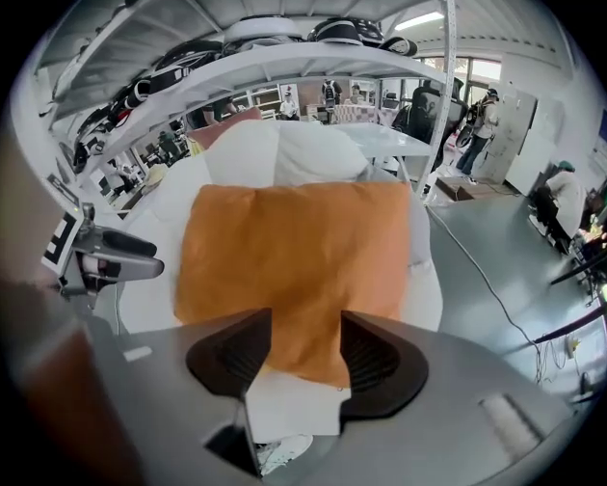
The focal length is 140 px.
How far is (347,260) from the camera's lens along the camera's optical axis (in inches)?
7.26

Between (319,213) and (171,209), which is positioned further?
(171,209)

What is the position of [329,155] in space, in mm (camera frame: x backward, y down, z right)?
(-326, -216, 65)

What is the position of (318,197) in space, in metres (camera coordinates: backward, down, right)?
(-0.229, -0.074, 0.024)

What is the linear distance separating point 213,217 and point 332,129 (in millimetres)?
368

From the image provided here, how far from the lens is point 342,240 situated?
193 mm

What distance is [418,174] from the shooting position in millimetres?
669

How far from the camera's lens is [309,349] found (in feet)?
0.56

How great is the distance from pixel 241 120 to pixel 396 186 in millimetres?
1155

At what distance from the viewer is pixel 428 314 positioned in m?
0.22

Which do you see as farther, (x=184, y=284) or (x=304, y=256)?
(x=184, y=284)

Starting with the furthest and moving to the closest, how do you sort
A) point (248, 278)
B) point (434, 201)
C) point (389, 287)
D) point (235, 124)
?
point (434, 201)
point (235, 124)
point (248, 278)
point (389, 287)

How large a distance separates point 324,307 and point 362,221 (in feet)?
0.43

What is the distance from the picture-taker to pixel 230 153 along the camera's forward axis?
0.35 m

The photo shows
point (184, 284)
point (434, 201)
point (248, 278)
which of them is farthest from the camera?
point (434, 201)

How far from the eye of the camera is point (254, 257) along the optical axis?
23.3cm

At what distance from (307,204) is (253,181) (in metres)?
0.23

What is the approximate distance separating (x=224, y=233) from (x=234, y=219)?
36mm

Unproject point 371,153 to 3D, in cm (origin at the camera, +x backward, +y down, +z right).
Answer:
(-51.7, -37.1, 28.1)

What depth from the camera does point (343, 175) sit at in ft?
1.09

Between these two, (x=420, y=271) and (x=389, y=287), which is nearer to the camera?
(x=389, y=287)

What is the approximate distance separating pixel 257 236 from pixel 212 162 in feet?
1.04

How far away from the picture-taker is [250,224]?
25.6cm
